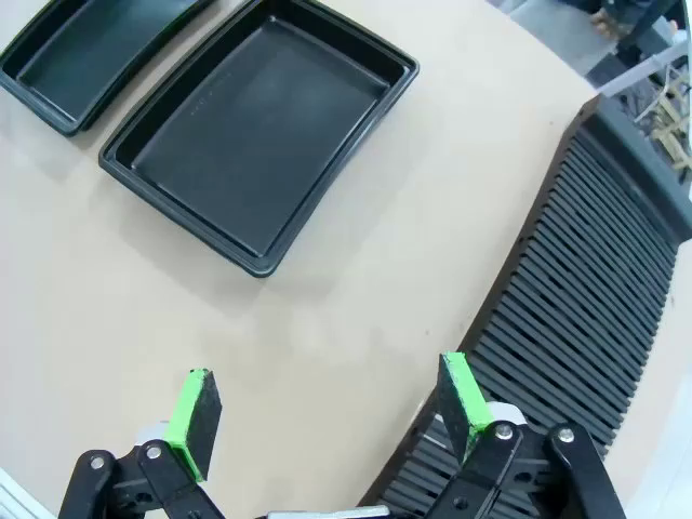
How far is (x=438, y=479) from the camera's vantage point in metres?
0.229

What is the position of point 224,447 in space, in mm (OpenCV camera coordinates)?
(-79, 115, 226)

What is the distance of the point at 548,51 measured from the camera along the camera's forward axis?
0.322m

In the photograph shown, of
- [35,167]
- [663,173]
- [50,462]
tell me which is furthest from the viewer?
[663,173]

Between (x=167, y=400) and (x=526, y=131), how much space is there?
0.344m

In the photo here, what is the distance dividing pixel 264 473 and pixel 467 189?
0.246m

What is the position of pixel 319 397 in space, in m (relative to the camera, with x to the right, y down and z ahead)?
(-0.018, 0.082, 0.241)

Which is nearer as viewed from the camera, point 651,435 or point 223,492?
point 223,492

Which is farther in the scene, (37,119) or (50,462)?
(37,119)

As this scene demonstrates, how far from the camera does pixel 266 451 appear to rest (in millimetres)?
231

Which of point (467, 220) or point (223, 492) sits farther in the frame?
point (467, 220)

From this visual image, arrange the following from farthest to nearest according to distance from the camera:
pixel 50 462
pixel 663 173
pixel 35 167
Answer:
pixel 663 173
pixel 35 167
pixel 50 462

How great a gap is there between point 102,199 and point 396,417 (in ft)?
0.818

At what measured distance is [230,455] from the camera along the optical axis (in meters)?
0.226

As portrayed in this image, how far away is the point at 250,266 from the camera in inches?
8.43

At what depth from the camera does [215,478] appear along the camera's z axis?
0.728 ft

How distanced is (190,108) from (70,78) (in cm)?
11.8

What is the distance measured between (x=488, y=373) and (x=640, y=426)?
229 millimetres

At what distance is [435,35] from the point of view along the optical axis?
11.55 inches

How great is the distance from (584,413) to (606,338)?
6.4 cm

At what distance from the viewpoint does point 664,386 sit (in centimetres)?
30.9

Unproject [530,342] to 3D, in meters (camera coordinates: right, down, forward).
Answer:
(0.130, 0.052, 0.254)

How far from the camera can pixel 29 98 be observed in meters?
0.198
